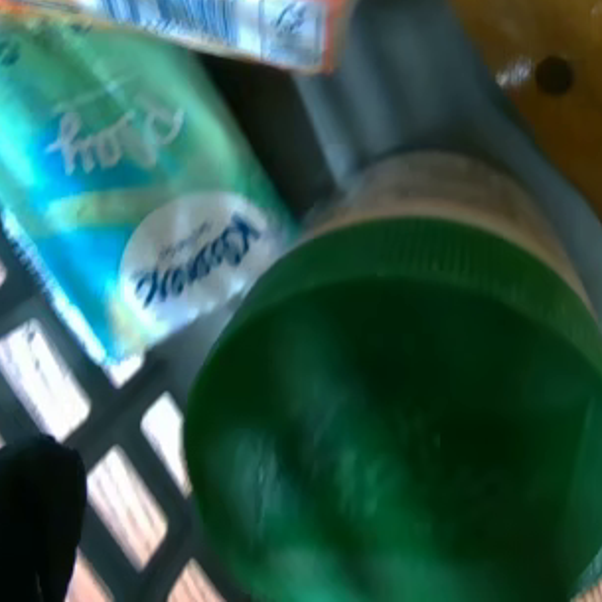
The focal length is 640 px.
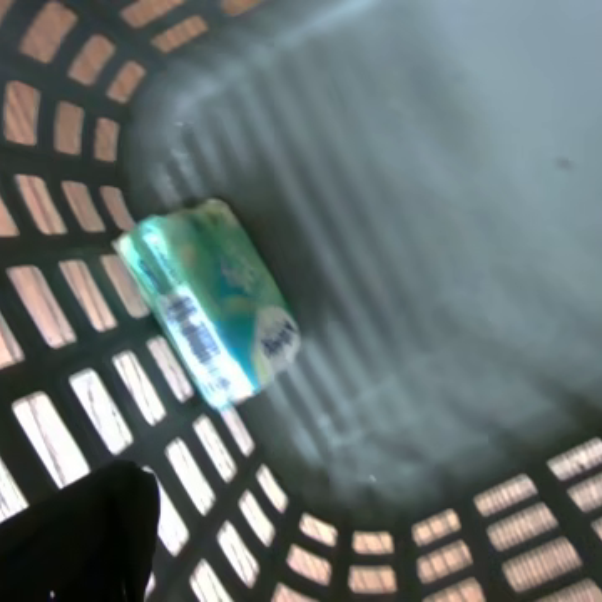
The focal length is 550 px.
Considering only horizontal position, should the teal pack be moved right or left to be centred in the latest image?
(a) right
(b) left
a
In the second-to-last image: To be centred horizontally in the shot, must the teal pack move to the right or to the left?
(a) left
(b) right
b
